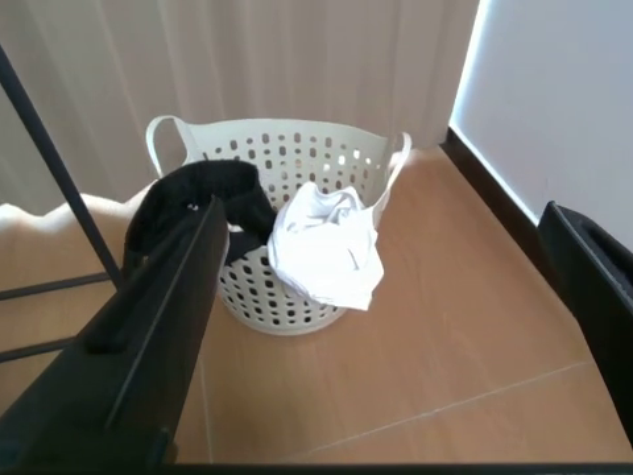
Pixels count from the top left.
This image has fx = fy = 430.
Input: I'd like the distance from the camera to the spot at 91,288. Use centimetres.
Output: Somewhere near 102.8 cm.
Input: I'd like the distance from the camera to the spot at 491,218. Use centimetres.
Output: Somewhere near 119.3 cm.
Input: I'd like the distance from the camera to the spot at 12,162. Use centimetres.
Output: Somewhere near 106.9 cm.
